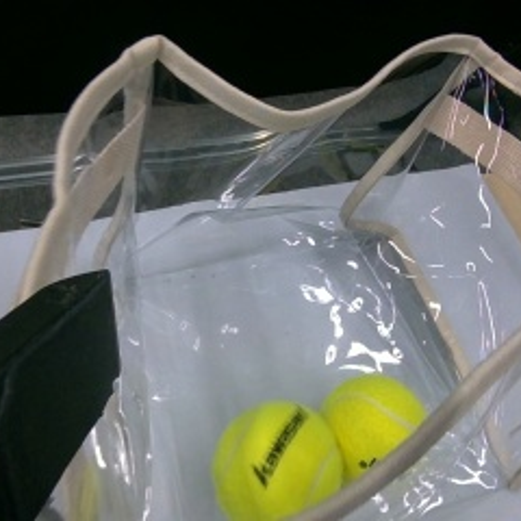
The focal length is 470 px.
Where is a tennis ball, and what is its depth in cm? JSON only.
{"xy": [278, 465], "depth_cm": 22.1}
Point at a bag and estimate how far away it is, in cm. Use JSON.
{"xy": [335, 237], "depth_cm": 39.2}
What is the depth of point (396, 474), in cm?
10.4
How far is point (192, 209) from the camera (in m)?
0.388
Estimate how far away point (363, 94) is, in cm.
22.7
